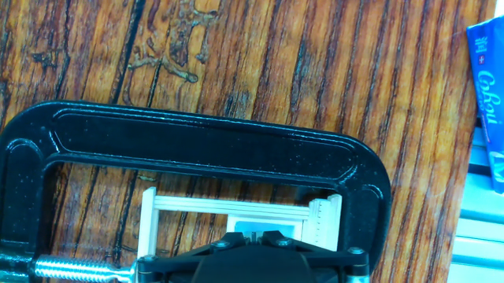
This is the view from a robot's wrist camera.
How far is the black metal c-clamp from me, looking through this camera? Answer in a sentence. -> Judging by eye, the black metal c-clamp is 259mm from the camera.
